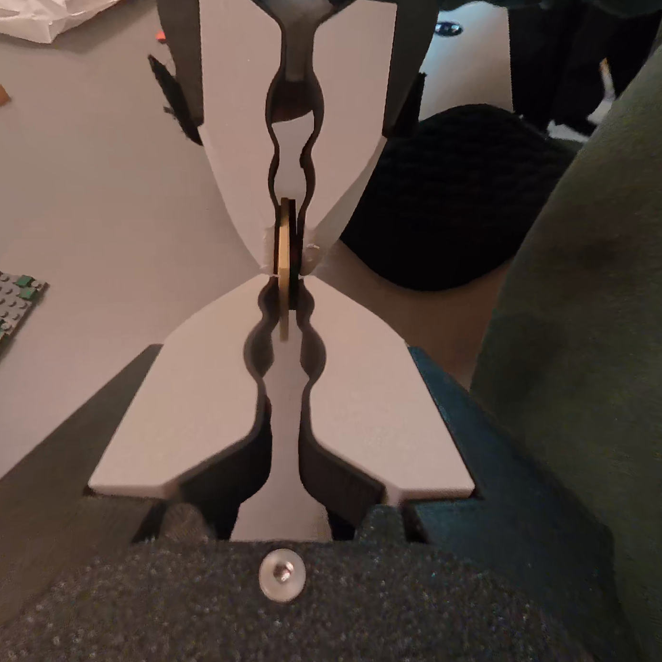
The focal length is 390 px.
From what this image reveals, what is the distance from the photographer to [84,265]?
0.792ft

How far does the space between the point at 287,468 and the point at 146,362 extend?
127 mm

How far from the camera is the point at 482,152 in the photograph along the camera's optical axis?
0.936 feet

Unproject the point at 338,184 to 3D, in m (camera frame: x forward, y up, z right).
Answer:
(0.130, 0.051, 0.002)

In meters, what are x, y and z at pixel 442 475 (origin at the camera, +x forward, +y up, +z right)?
(0.070, -0.024, 0.018)

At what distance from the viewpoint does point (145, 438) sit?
0.068 m

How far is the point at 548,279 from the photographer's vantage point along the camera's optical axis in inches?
6.97

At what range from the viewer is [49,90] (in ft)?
1.100

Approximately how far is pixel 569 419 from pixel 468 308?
96mm

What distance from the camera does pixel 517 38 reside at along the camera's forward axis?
0.799 m

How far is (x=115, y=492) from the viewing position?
0.060 meters

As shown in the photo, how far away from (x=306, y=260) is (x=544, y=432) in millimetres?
120

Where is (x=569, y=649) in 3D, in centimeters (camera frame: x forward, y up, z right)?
(4.9, -3.6, 2.6)

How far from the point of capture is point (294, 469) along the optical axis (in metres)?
0.194

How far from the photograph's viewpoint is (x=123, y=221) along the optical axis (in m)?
0.262
